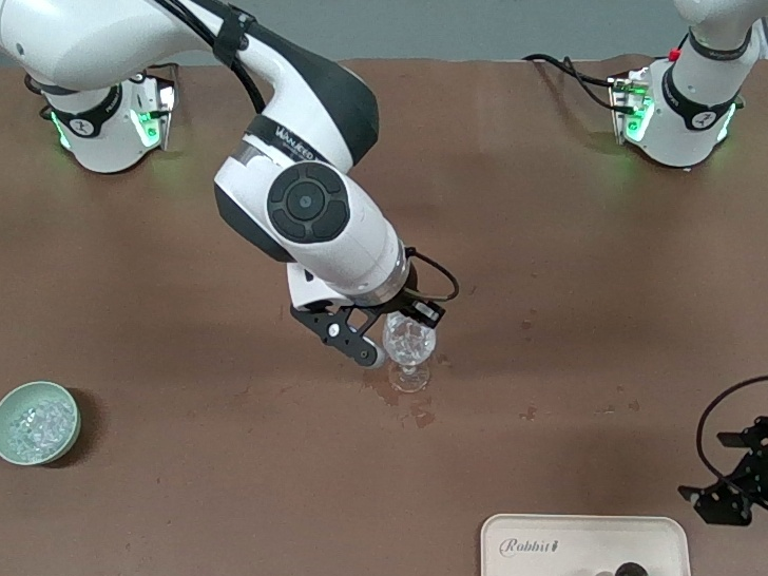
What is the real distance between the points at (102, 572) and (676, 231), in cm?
110.3
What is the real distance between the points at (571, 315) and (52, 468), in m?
0.88
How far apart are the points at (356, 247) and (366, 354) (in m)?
0.17
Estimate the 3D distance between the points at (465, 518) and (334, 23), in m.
2.08
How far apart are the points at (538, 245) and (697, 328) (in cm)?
30.2
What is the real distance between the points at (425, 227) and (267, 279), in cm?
29.4
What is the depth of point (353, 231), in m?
0.57
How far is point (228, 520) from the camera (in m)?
1.07
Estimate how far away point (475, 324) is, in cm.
117.4
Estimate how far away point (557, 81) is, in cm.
135.0
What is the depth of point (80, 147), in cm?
124.3
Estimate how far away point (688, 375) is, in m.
1.13
